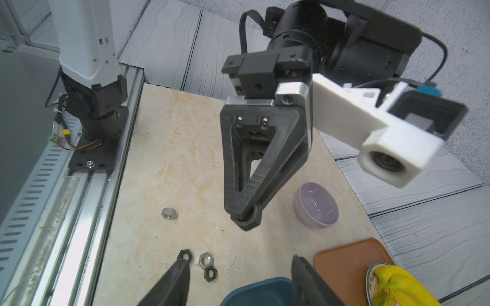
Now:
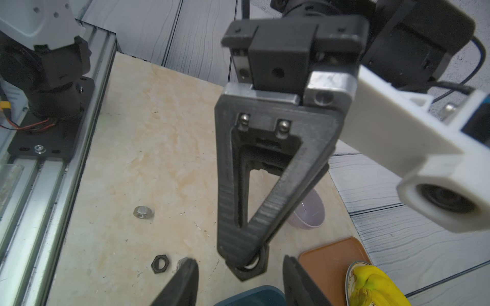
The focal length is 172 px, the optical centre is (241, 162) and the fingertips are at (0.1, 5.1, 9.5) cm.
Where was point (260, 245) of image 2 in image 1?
[253, 203]
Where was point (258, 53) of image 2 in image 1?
[244, 75]
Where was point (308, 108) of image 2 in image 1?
[280, 107]
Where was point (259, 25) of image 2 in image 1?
[244, 57]
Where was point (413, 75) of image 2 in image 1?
[379, 74]
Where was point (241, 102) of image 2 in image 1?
[237, 108]
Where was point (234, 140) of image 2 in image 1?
[234, 135]
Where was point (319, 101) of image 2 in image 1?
[285, 101]
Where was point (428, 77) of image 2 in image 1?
[392, 74]
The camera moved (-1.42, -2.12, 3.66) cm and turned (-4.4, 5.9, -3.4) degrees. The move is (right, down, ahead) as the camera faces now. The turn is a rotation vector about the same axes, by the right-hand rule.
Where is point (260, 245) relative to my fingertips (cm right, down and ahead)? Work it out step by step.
In image 1: (253, 203)
Lens distortion: small
Without the rotation = (253, 203) rotated by (4.4, -5.9, 3.4) degrees = (233, 189)
Shift in y = 189 - 245 = -56 px
Pixels from centre = 189 - 162 = 27 px
Depth = (focal length × move down - pixels from centre × move ahead) / shift = (172 × (-2.12) - 27 × 3.66) / (-56) = (-364.64 - 98.82) / (-56) = -463.46 / (-56) = 8.3 cm
Right of the camera ≈ 0.9 cm
Down from the camera ≈ 3.7 cm
Offset = (right, down, depth) - fingertips = (0.9, 3.7, 8.3) - (0.1, 5.1, 9.5) = (0.8, -1.4, -1.2) cm
Between the fingers? maybe
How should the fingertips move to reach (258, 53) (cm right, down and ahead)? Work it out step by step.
In image 1: (244, 75)
Lens distortion: small
Without the rotation = (244, 75) rotated by (4.4, -5.9, 3.4) degrees = (232, 57)
Shift in x = 232 - 258 = -26 px
Pixels from centre = 232 - 241 = -9 px
Depth = (focal length × move right - pixels from centre × move ahead) / shift = (172 × (-1.42) - (-9) × 3.66) / (-26) = (-244.24 - (-32.94)) / (-26) = -211.3 / (-26) = 8.1 cm
Right of the camera ≈ 0.8 cm
Down from the camera ≈ -4.8 cm
Offset = (right, down, depth) - fingertips = (0.8, -4.8, 8.1) - (0.1, 5.1, 9.5) = (0.7, -9.9, -1.4) cm
Between the fingers? no
